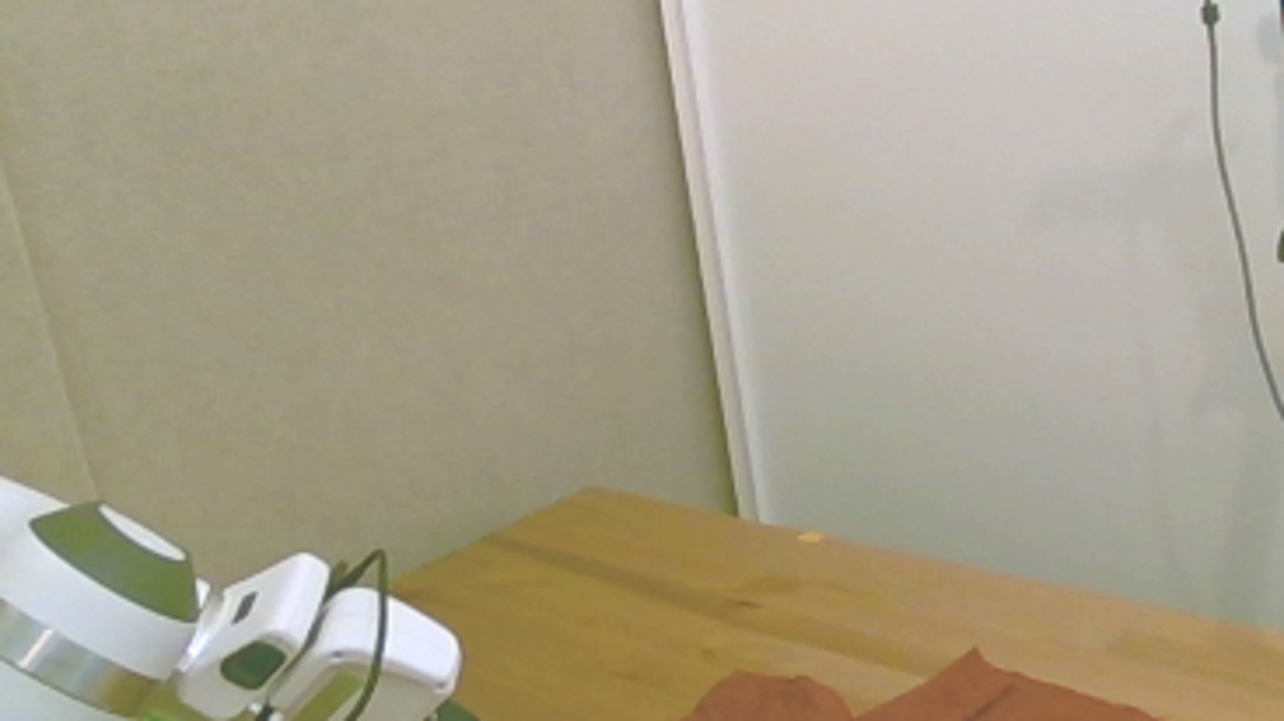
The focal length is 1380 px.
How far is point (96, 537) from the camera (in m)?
0.61
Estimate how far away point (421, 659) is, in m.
0.72
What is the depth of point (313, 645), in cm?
69.8
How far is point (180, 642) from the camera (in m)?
0.63
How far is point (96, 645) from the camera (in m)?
0.60
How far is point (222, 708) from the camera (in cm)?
69.8
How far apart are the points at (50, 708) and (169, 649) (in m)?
0.05
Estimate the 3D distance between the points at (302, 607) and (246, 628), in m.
0.03
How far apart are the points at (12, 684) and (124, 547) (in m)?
0.07
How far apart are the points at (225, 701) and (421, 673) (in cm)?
9.6
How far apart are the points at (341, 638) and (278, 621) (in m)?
0.03
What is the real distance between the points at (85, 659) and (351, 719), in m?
0.17
